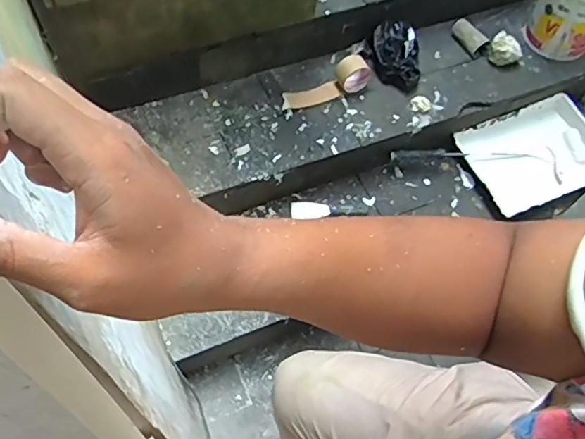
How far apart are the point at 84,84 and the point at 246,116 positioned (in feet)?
1.22

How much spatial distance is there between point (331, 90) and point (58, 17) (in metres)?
0.62

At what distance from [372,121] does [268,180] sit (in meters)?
0.31

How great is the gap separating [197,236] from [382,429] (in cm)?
50.3

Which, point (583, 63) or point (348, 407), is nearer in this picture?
point (348, 407)

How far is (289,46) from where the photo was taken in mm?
1385

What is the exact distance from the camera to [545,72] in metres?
1.50

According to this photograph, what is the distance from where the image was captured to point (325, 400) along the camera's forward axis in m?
0.75

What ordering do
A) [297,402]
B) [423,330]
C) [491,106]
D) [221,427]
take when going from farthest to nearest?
1. [491,106]
2. [221,427]
3. [297,402]
4. [423,330]

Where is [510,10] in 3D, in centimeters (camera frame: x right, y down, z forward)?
(60.5, -57.8, 154.1)

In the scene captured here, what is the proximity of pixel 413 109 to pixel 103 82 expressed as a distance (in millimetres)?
743

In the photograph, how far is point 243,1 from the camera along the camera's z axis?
1218 millimetres

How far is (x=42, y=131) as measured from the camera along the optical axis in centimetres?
21.6

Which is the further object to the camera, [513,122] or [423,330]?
[513,122]

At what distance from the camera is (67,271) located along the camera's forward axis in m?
0.23

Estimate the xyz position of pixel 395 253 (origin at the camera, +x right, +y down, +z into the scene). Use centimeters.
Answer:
(6.3, 2.1, 33.7)

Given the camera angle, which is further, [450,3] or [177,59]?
[450,3]

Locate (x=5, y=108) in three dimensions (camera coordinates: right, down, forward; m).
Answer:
(-0.109, -0.042, 0.213)

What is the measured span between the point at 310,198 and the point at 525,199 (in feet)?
1.80

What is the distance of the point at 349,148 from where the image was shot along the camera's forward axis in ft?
4.36

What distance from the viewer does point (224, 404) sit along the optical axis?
1280 mm

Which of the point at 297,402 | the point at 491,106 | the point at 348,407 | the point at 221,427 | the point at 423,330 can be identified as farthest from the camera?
the point at 491,106

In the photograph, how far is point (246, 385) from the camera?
1322 millimetres
